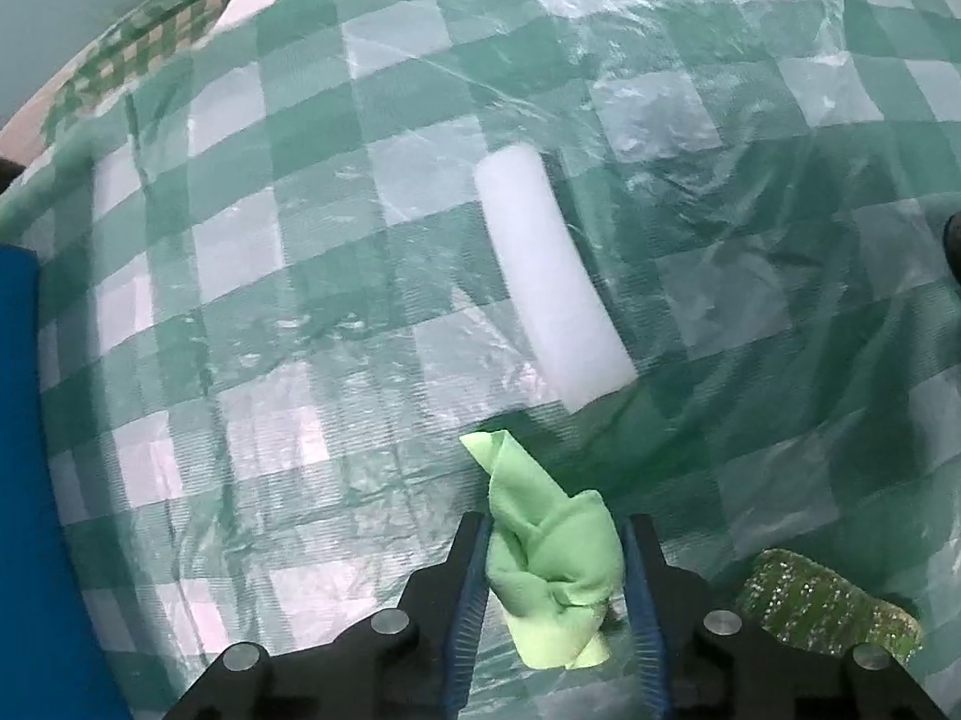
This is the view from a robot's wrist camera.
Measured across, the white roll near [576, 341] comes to 0.020 m.
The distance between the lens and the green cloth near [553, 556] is 0.108 m.
